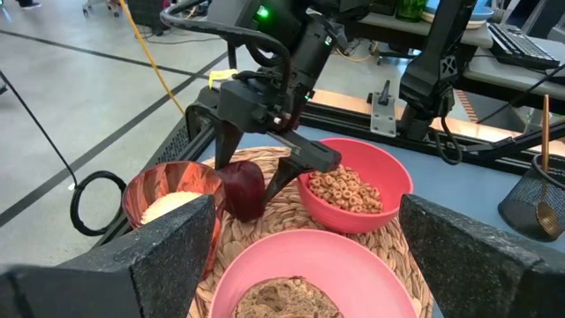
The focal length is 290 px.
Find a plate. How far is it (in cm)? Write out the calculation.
Position in the image: (314, 254)
Edges: (223, 273), (394, 273)
Size in the image = 394 - 223 = 171 px
True size ~ 18.1 cm
Depth = focal length * true size / size in the image = 290 * 18.1 / 171 = 30.7 cm
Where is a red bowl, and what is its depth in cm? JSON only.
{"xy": [381, 170], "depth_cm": 40.6}
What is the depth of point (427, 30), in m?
0.750
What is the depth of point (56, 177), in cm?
153.3
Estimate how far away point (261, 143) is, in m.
0.529
